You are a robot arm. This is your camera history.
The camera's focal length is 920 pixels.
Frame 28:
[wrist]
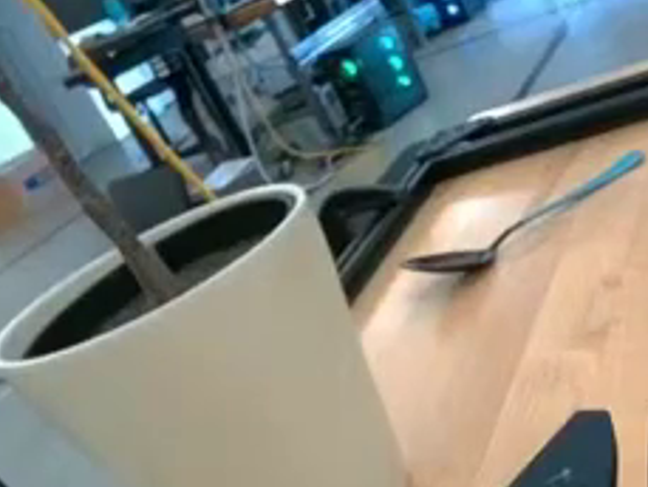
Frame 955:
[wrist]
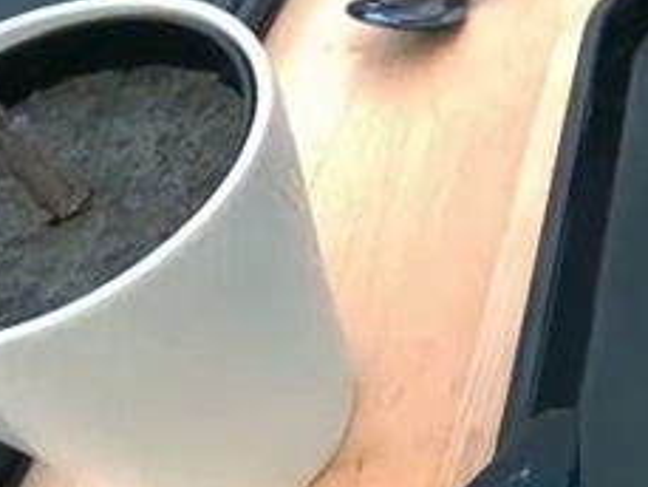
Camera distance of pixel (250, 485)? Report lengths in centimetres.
About 30.5 centimeters.
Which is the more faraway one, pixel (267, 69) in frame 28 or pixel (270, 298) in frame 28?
I think pixel (267, 69) in frame 28.
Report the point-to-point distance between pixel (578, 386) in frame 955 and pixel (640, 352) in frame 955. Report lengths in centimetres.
Estimated: 2.7 centimeters.
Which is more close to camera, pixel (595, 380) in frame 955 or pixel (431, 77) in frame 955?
I'd say pixel (595, 380) in frame 955.
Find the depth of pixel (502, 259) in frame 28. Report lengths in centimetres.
Roughly 58.7 centimeters from the viewpoint.
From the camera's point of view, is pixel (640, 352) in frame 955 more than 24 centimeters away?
Yep
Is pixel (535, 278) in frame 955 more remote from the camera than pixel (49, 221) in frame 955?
Yep
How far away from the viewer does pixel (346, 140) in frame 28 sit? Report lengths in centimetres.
It's 502.9 centimeters away.
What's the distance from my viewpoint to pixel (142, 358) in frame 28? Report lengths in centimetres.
About 32.8 centimeters from the camera.
